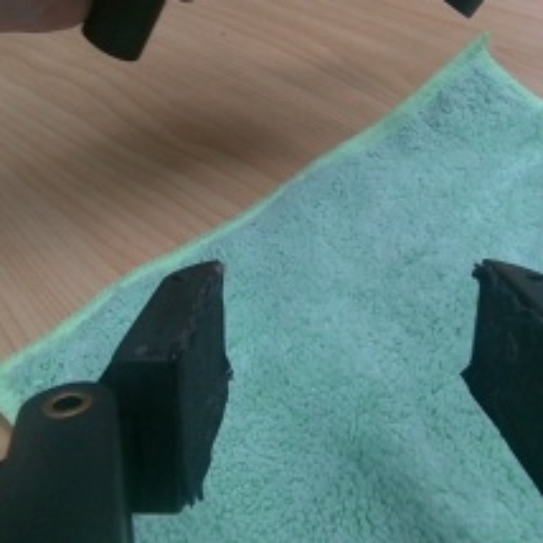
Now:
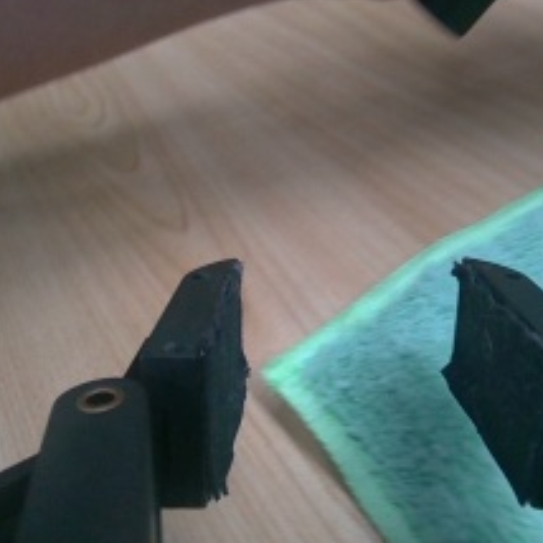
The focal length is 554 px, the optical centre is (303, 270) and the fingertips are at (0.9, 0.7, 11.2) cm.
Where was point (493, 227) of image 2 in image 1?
[181, 254]
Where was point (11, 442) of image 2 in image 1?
out of view
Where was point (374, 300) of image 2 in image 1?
[76, 319]
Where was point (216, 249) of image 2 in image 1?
out of view
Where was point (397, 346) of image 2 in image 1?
[84, 351]
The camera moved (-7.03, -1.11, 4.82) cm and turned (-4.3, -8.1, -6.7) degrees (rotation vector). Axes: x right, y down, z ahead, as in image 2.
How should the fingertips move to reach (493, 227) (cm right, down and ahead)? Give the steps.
Match in image 1: (181, 254)
Lens distortion: small
Corrected for the turn = (181, 254) rotated by (4.3, 8.1, 6.7) degrees = (266, 204)
Shift in x = 266 − 493 = -227 px
Pixels from centre = 266 − 303 = -37 px
Depth = (focal length × move right − pixels from centre × move ahead) / shift = (554 × (-7.03) − (-37) × 4.82) / (-227) = (-3894.62 − (-178.34)) / (-227) = -3716.28 / (-227) = 16.4 cm
Right of the camera = (x − centre x) × depth / focal length = (493 − 303) × 16.4 / 554 = 5.6 cm
Down from the camera = (y − centre y) × depth / focal length = (227 − 270) × 16.4 / 554 = -1.3 cm
From the fingertips = (right, down, depth) − fingertips = (5.6, -1.3, 16.4) − (0.9, 0.7, 11.2) = (4.7, -2.0, 5.2) cm
Would closing now pinch that exact spot? no
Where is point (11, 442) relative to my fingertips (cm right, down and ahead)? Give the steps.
Match in image 1: out of view, so can't triangulate
Depth by eye ≈ 13.8 cm
Right of the camera = (x − centre x) × depth / focal length = (11 − 303) × 13.8 / 554 = -7.3 cm
Down from the camera = (y − centre y) × depth / focal length = (442 − 270) × 13.8 / 554 = 4.3 cm
From the fingertips = (right, down, depth) − fingertips = (-7.3, 4.3, 13.8) − (0.9, 0.7, 11.2) = (-8.2, 3.6, 2.6) cm
Would closing now pinch that exact spot? no
